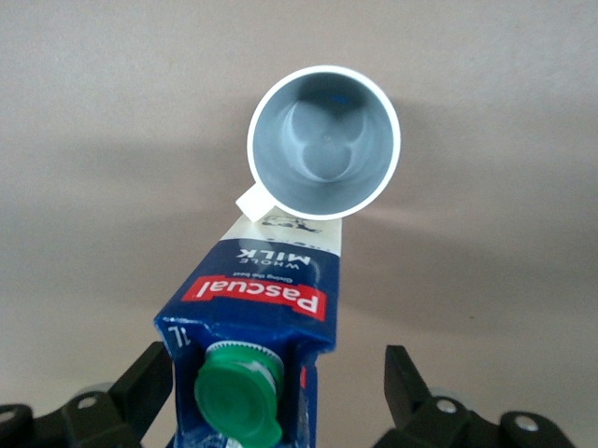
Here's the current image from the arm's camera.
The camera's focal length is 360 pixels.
**Question:** Which is the far one, the Pascual milk carton at 257,328 or the cup at 322,139?
**Answer:** The cup.

**Question:** Can you estimate how wide the cup at 322,139 actually is (m)?
**Answer:** Approximately 0.080 m.

**Question:** Between the cup at 322,139 and the Pascual milk carton at 257,328, how far is it (m)?
**Answer:** Approximately 0.188 m.

